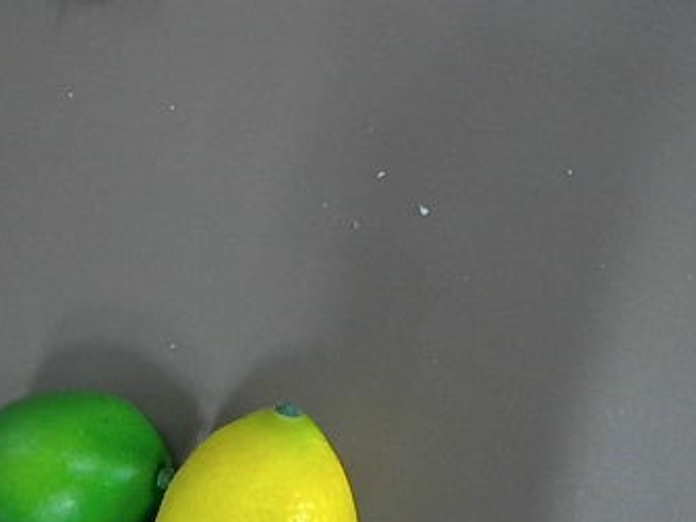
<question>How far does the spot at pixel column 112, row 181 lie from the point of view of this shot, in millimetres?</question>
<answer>Around 360 millimetres.</answer>
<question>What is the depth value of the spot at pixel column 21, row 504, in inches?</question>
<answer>It's roughly 13.0 inches from the lens.</answer>
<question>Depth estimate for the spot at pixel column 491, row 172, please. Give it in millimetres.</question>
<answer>Roughly 318 millimetres from the viewpoint.</answer>
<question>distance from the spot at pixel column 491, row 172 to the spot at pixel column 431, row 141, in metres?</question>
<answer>roughly 0.023 metres</answer>
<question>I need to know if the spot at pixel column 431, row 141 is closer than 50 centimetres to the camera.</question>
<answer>Yes</answer>
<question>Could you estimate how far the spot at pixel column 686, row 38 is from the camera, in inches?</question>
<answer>It's roughly 11.6 inches from the lens.</answer>
